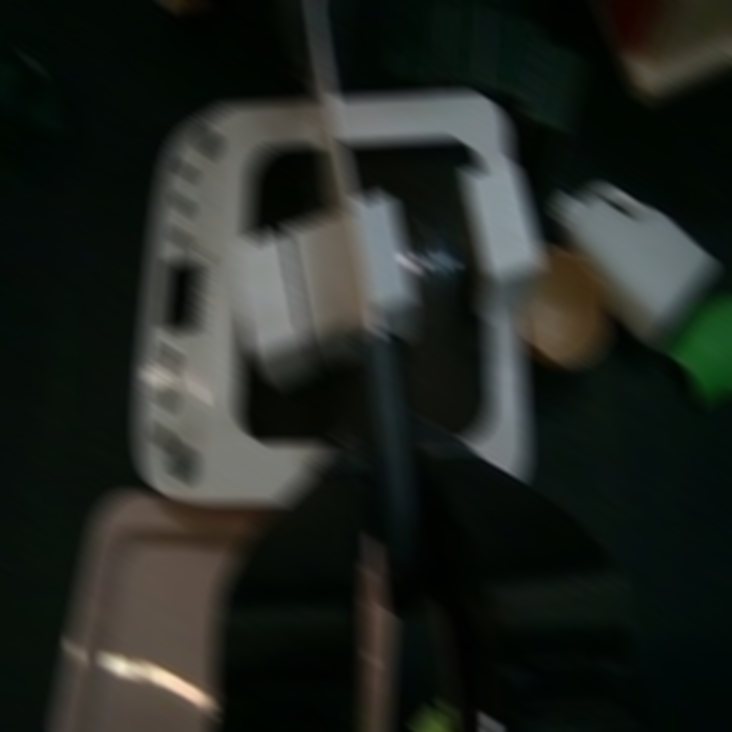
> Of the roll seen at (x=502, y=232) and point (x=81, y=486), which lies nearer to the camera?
Going with the roll seen at (x=502, y=232).
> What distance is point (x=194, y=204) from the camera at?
That's 0.253 m.
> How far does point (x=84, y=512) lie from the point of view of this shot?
Roughly 0.250 m from the viewpoint.
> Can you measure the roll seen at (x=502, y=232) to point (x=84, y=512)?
I'd say 0.221 m.
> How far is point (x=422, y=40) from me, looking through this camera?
That's 0.248 m.
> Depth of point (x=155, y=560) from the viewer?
0.242 m from the camera.
